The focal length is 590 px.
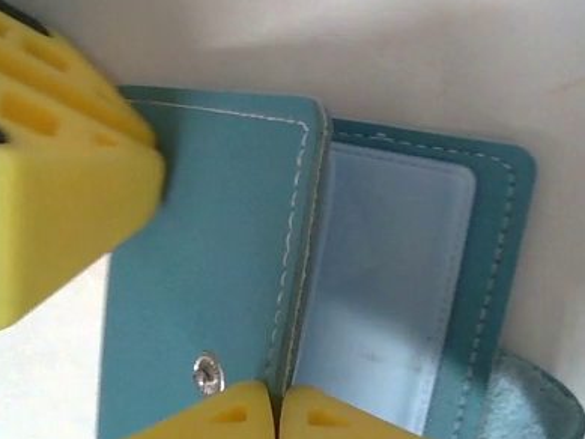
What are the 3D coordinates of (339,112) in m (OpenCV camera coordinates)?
(0.009, -0.022, 0.120)

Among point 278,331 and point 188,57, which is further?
point 188,57

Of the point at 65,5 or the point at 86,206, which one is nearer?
the point at 86,206

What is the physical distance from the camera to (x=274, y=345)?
0.349 ft

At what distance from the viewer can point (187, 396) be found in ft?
0.404

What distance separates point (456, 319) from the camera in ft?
0.389

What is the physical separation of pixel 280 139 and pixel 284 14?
0.031 m

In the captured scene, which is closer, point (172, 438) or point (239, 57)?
point (172, 438)

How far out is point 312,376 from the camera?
0.131 m

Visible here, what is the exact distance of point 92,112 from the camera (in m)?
0.115

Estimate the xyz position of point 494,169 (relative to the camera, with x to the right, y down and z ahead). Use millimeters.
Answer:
(37, -9, 110)

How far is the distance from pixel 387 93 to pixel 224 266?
46 millimetres

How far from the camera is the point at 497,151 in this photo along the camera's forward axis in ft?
0.361

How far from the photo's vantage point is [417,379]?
0.123 m

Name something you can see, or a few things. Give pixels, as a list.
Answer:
- clear pocket (388, 280)

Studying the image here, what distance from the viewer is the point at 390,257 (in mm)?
121

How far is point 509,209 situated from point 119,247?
0.085m
